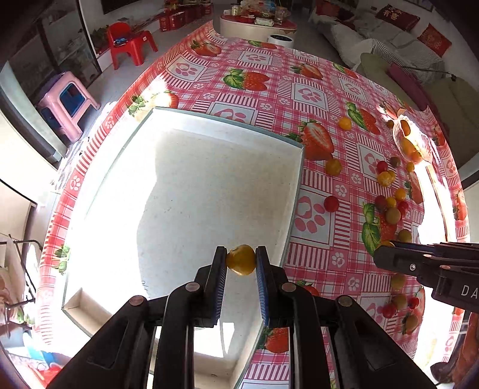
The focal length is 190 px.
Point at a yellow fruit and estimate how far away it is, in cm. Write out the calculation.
Location: (242, 258)
Edge pixels: (239, 245), (242, 275)
Size in pixels = sqrt((242 - 239)^2 + (275 - 245)^2) = 30 px
Physical size ≈ 2.0 cm
Depth = focal length * physical size / size in pixels = 190 * 2.0 / 30 = 12.7 cm
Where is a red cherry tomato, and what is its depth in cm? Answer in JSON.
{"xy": [331, 203], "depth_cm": 21.8}
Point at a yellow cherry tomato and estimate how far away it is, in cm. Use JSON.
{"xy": [400, 193], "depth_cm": 22.3}
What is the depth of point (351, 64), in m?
1.066
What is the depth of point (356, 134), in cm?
27.5
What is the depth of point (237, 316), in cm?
16.3
